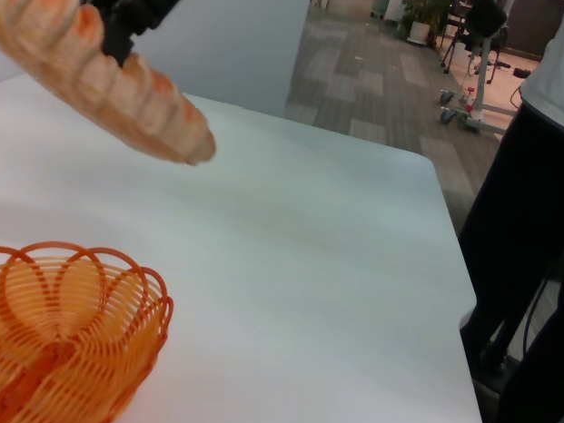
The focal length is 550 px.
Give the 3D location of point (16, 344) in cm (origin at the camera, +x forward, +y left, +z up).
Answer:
(30.8, 14.7, -7.4)

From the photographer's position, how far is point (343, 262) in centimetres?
47.9

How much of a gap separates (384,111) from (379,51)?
6.475ft

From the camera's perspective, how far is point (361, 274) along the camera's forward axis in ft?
1.537

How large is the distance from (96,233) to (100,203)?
5.0cm

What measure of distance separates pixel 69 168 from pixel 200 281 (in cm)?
20.3

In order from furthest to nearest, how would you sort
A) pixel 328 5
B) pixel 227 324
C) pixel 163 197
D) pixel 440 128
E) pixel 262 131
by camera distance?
pixel 328 5 > pixel 440 128 > pixel 262 131 > pixel 163 197 > pixel 227 324

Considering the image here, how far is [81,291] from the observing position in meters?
0.339

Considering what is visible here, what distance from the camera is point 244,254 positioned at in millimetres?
456

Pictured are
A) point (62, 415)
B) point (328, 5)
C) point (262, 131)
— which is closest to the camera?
point (62, 415)

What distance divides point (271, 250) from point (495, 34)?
3573 millimetres

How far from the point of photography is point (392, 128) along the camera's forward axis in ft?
10.259

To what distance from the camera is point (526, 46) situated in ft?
16.549

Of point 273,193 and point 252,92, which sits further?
point 252,92

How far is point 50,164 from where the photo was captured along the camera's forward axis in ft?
1.715

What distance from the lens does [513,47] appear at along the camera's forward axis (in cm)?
502.7

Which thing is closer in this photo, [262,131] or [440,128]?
[262,131]

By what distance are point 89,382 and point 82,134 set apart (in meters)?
0.366

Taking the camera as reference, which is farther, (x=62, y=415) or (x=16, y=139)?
(x=16, y=139)

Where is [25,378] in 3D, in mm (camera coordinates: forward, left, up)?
(290, 134, -87)

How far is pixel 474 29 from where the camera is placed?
11.645ft

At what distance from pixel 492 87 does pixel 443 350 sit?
14.493 ft

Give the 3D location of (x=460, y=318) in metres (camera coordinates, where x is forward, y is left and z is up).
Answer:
(0.443, -0.142, -0.085)
